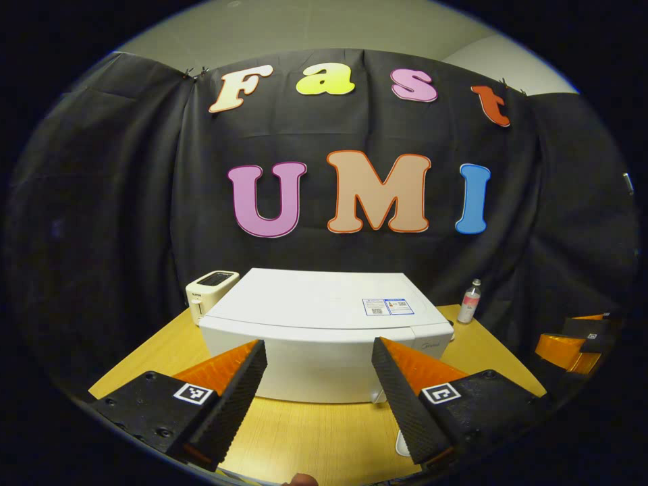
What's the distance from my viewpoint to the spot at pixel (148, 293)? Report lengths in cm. 65.4
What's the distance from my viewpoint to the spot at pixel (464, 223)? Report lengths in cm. 65.0
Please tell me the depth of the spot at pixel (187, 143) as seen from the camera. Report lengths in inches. 27.9
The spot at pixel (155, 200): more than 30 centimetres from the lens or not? yep
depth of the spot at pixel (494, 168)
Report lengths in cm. 58.7
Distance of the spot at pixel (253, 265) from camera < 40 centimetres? nope
